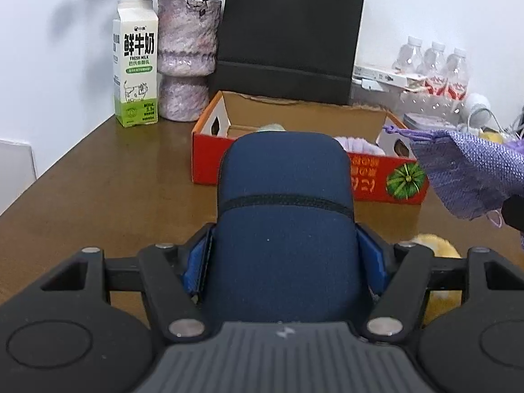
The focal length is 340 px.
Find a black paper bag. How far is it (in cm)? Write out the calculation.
Pixel: (289, 26)
Opposite edges: (221, 22), (357, 40)
Apparent size = √((357 − 221)² + (40 − 22)²) = 137 px
Physical size ≈ 25.1 cm
Depth = focal length × physical size / apparent size = 340 × 25.1 / 137 = 62.3 cm
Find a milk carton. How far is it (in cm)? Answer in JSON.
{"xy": [136, 25], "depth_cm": 52.4}
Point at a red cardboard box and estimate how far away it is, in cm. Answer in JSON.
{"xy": [395, 178], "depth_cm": 43.7}
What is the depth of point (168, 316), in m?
0.062
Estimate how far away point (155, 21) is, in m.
0.544
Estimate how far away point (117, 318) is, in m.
0.057
